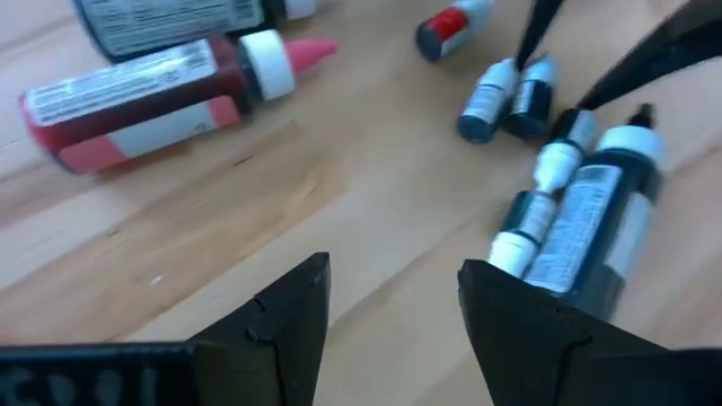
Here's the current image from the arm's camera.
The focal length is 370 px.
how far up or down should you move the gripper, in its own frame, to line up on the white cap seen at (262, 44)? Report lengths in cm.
up: 6.7
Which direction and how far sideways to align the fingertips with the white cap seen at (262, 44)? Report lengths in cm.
left: 5.2
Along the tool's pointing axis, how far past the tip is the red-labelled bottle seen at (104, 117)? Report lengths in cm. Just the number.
3.7
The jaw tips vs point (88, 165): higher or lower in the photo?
Lower.
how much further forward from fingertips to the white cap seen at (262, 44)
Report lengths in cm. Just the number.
6.6
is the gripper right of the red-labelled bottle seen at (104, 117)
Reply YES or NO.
YES.
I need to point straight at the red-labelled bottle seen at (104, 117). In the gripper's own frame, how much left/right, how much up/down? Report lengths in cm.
left: 10.4, up: 4.1
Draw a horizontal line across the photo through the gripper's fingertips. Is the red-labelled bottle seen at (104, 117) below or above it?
Above.
